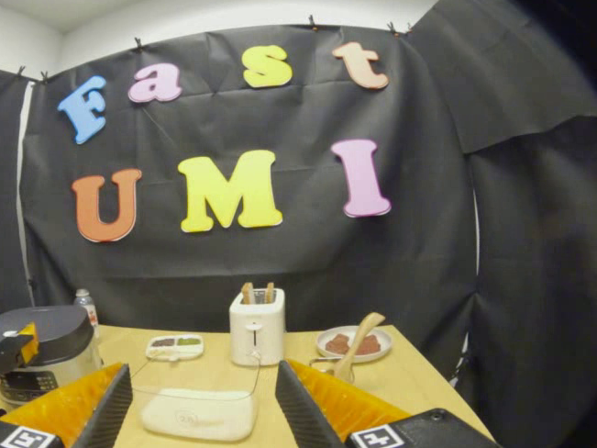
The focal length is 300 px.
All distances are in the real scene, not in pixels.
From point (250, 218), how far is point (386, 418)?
949 millimetres

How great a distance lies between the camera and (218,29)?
3.523 feet

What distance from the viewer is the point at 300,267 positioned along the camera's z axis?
39.01 inches

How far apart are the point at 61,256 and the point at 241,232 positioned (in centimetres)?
74.3

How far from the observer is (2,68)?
0.720 metres

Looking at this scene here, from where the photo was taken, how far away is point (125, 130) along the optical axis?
990 millimetres

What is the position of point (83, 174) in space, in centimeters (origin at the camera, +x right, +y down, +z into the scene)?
(-83.8, -25.4, 95.3)

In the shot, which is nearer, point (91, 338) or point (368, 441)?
point (368, 441)

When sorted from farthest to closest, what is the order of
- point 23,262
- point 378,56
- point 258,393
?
point 378,56, point 23,262, point 258,393

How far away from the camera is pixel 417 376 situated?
53.7 cm

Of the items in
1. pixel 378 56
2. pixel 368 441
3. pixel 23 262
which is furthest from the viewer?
pixel 378 56

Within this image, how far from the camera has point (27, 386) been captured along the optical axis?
23.8 cm

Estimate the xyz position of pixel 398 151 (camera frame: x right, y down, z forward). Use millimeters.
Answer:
(399, -310, 1061)

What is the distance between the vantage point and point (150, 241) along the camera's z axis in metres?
0.962

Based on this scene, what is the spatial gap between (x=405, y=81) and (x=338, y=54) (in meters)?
0.307

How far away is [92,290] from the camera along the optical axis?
902mm

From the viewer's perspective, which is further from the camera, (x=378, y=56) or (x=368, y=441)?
(x=378, y=56)

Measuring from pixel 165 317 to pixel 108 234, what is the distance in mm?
421

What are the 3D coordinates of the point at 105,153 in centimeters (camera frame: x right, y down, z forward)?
(-73.8, -34.6, 97.5)

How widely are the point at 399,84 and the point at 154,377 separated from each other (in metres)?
1.424

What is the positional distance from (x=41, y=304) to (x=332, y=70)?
1.699m

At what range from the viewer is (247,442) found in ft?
1.106

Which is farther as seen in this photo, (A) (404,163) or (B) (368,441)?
(A) (404,163)
